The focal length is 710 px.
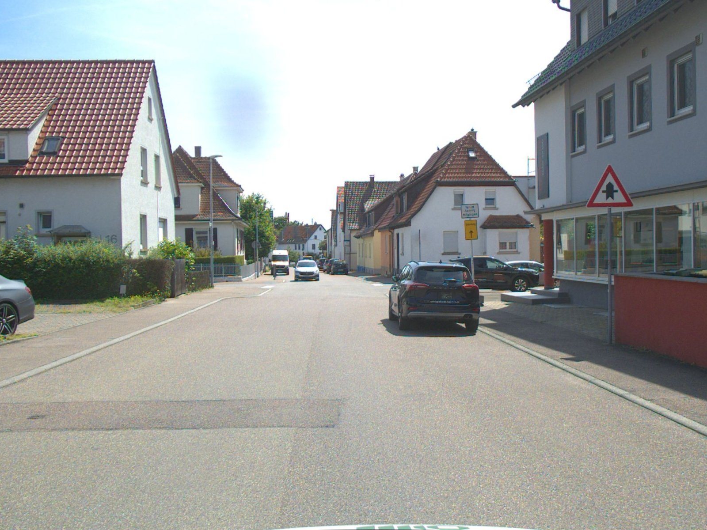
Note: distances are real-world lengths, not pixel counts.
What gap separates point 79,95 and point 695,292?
86.3 feet

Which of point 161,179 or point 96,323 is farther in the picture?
point 161,179

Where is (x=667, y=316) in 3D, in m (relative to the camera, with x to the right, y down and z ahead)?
(4.82, 0.76, 10.79)

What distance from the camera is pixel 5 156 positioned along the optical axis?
26876 mm

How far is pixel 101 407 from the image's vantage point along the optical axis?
7763 mm

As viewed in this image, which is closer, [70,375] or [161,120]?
[70,375]

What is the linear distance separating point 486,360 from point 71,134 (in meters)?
22.1

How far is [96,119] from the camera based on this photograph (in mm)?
28589

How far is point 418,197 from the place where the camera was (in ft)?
167

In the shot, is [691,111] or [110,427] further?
[691,111]

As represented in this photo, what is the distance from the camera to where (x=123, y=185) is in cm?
2693

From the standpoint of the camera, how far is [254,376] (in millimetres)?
9693

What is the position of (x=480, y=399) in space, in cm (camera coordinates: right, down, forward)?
(144, 146, 808)

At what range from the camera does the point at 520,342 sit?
1354 centimetres

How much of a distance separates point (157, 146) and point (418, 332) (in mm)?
20716

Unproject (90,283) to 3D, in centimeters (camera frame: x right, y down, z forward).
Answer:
(-886, 60, 2439)

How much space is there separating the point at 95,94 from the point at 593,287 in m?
21.1

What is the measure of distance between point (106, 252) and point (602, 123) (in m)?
16.5

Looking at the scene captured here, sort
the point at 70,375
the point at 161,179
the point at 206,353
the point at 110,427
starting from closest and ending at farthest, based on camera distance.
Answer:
the point at 110,427, the point at 70,375, the point at 206,353, the point at 161,179

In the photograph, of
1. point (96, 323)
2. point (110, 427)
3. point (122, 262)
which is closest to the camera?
point (110, 427)

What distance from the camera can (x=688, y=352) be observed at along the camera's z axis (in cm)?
1018

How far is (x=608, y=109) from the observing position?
19.6 meters

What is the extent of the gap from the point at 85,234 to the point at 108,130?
4.24 metres
